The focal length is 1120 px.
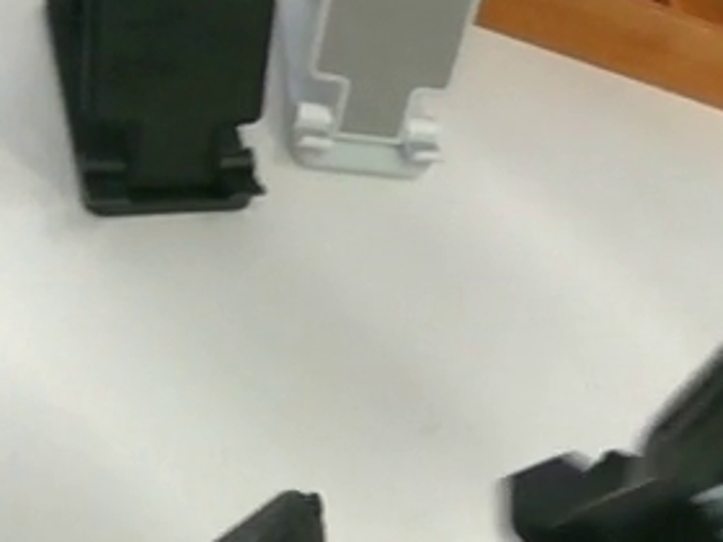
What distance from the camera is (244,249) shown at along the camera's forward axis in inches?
19.05

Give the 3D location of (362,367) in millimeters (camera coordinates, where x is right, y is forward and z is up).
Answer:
(2, 466, -41)

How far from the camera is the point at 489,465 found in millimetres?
456

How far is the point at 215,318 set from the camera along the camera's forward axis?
46.2 centimetres

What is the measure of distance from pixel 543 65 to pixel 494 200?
0.331ft

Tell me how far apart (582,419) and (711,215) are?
155 mm

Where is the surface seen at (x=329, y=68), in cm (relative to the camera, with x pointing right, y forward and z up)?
(-1.2, 49.4, 8.5)

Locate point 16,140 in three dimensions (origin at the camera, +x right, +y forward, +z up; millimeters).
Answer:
(-136, 484, 51)

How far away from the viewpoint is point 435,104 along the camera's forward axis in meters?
0.56

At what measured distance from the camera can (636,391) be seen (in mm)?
496

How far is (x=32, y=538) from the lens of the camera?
1.305 feet

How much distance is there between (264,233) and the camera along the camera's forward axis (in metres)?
0.49

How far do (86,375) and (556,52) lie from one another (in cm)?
30.8

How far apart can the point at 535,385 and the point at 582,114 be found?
0.558 feet

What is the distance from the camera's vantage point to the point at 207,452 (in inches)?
16.93

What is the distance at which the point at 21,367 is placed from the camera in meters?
0.43

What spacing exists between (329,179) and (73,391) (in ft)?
0.49

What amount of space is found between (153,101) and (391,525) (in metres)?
0.19
